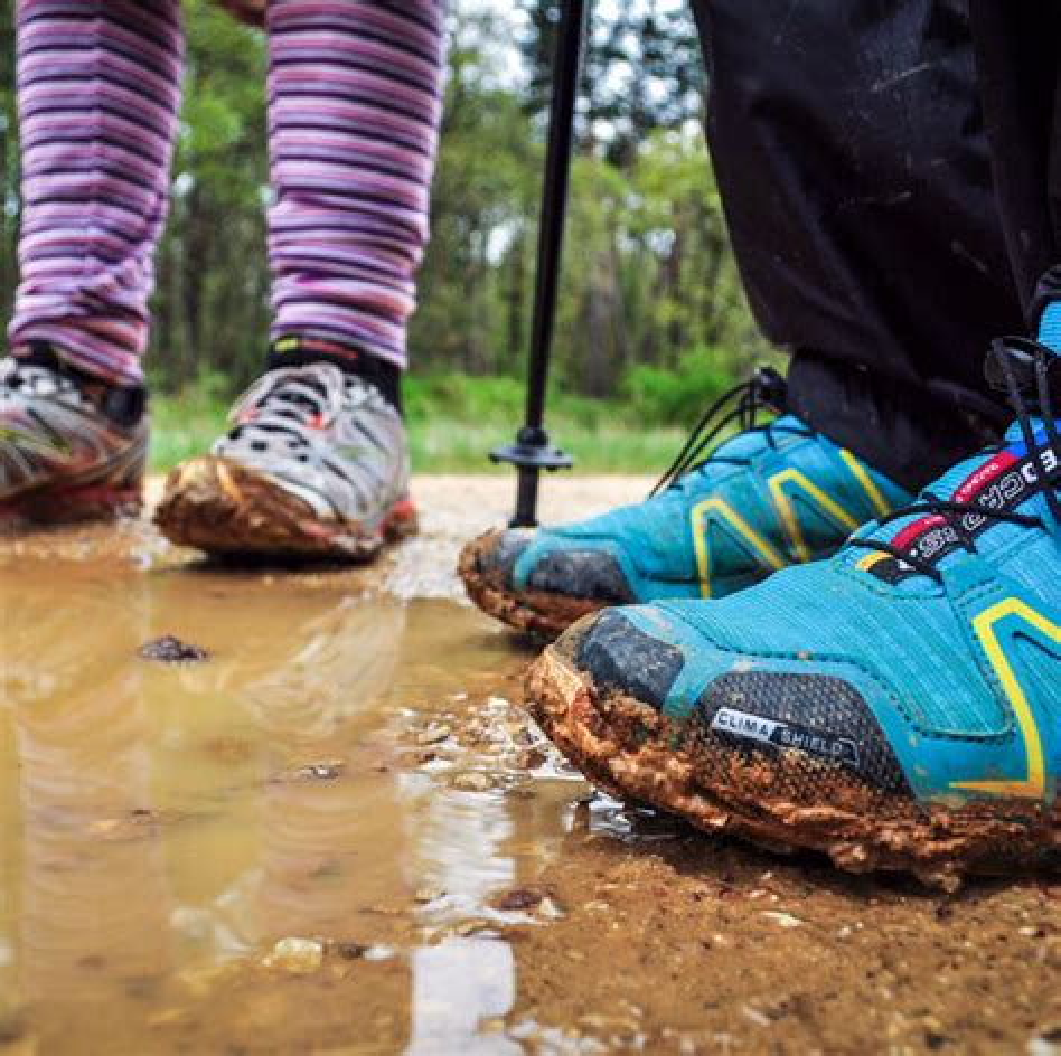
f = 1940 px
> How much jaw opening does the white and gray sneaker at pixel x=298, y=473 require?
10.7 cm
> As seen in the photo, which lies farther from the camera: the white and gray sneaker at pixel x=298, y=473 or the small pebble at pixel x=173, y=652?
the white and gray sneaker
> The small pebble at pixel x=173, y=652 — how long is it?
3.2 cm
